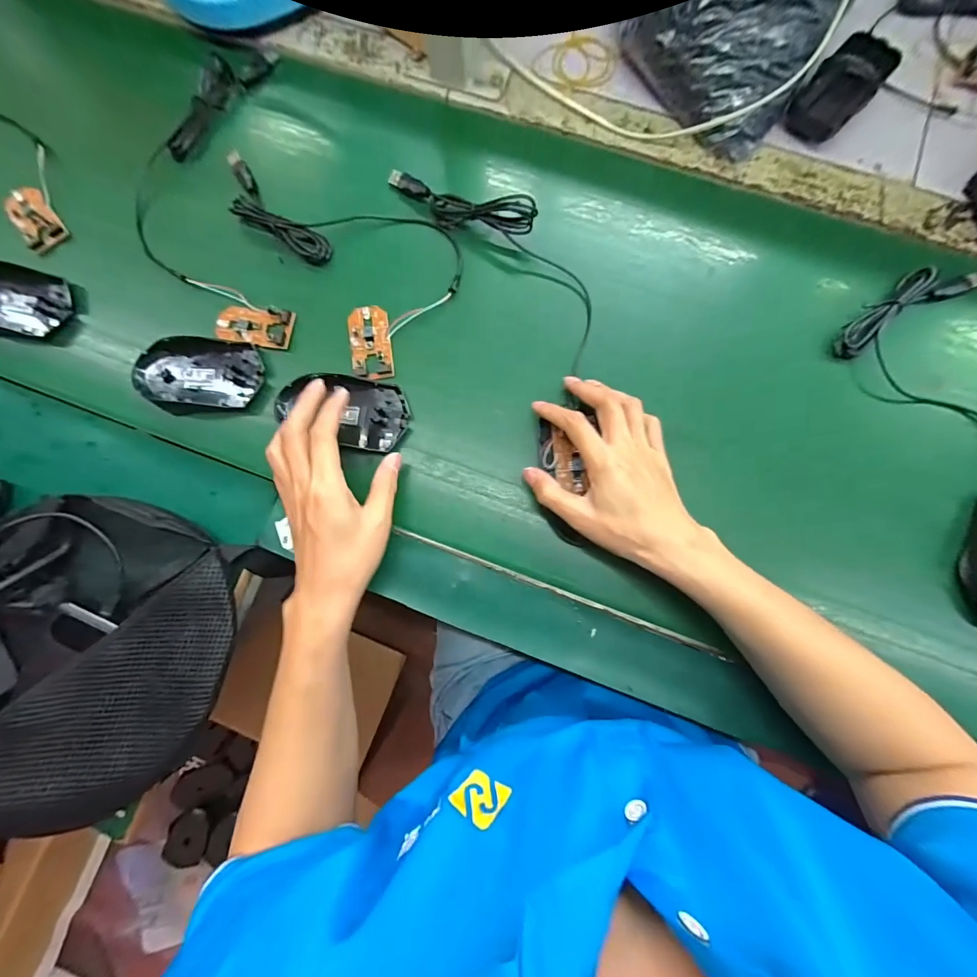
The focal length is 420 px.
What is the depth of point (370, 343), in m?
0.370
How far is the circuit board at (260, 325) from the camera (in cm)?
38.0
